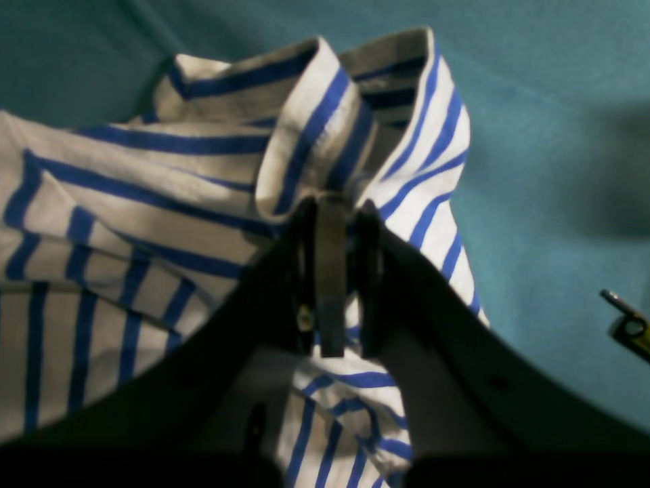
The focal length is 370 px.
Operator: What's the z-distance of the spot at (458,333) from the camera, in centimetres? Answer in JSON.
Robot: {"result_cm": 6.6}
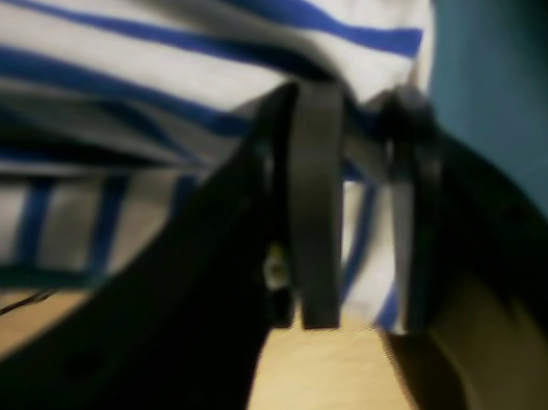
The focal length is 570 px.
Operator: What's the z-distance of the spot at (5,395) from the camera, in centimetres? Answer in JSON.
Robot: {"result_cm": 5.7}
